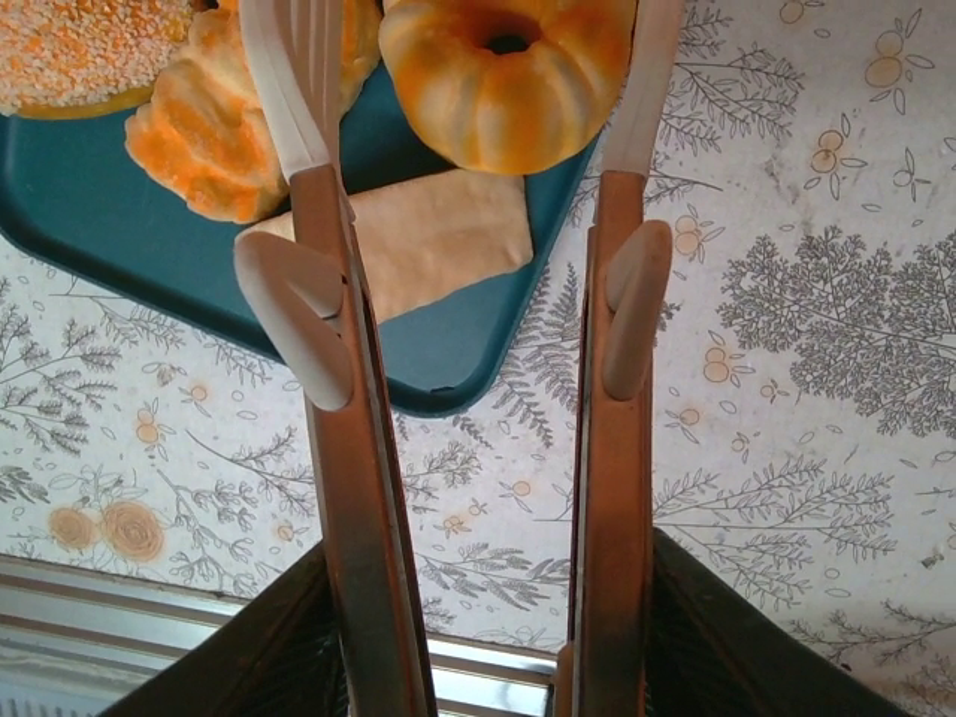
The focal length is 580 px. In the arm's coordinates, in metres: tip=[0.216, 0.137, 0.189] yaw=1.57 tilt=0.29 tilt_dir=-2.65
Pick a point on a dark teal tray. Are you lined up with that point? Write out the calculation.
Dark teal tray: at (81, 208)
Where the gripper would land: (543, 350)
Offset right in the picture ~ -0.225 m
Offset up in the picture ~ 0.071 m
Picture right, in the arm's axes = (cos(yaw), sin(yaw)) = (cos(1.57), sin(1.57)) = (0.001, 1.000)
Picture up, in the arm's axes = (-sin(yaw), cos(yaw)) = (-1.000, 0.001)
Move = offset right * picture right + offset up * picture up = -0.225 * (0.001, 1.000) + 0.071 * (-1.000, 0.001) = (-0.071, -0.225) m
New position = tip + move = (0.216, 0.137) + (-0.071, -0.225) = (0.145, -0.088) m
Length of the move = sqrt((-0.071)**2 + (-0.225)**2) = 0.236 m
Lined up (within 0.02 m)? 0.236 >= 0.02, so no
